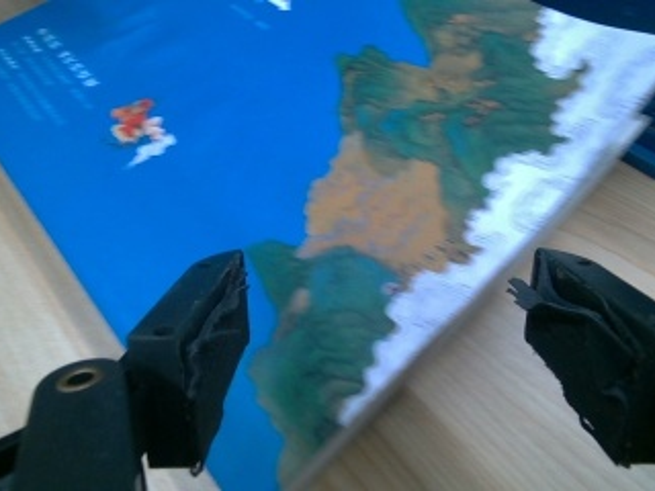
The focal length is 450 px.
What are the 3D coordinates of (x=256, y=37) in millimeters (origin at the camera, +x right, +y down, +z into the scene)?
(-28, -84, 180)

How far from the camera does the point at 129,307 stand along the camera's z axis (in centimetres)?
13.3

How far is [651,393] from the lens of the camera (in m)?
0.063

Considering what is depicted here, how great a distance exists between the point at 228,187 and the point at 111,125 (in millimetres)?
60

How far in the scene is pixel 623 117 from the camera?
129mm

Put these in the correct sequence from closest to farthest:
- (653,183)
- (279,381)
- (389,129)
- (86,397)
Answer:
1. (86,397)
2. (279,381)
3. (389,129)
4. (653,183)

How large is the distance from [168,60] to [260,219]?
0.094 meters

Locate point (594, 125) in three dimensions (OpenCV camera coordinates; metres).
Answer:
(0.081, -0.036, 0.130)

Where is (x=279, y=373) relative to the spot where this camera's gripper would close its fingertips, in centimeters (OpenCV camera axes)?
(-2.7, 2.7, 0.6)

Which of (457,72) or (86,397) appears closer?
(86,397)

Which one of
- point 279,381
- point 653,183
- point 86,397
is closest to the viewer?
point 86,397

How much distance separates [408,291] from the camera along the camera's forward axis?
12.1cm

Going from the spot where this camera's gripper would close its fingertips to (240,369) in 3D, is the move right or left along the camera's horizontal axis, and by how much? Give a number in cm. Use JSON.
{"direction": "left", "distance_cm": 3.8}

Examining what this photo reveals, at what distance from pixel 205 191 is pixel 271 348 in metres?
0.059

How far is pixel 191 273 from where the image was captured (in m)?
0.084

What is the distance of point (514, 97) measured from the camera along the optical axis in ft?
0.460

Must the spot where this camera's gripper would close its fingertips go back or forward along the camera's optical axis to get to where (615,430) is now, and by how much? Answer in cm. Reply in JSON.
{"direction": "back", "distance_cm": 4.5}

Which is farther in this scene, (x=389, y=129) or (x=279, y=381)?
(x=389, y=129)

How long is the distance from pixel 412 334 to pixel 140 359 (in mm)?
71

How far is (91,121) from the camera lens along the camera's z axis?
17.3 cm

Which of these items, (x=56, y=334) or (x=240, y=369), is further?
(x=56, y=334)

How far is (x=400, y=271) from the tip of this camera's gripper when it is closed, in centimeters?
1.4

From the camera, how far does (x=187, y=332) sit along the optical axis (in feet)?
0.219

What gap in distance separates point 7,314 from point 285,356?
4.77 inches

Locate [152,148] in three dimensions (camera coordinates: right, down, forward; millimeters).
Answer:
(-62, -35, 162)

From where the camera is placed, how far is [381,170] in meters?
0.140

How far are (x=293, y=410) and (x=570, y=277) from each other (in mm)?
73
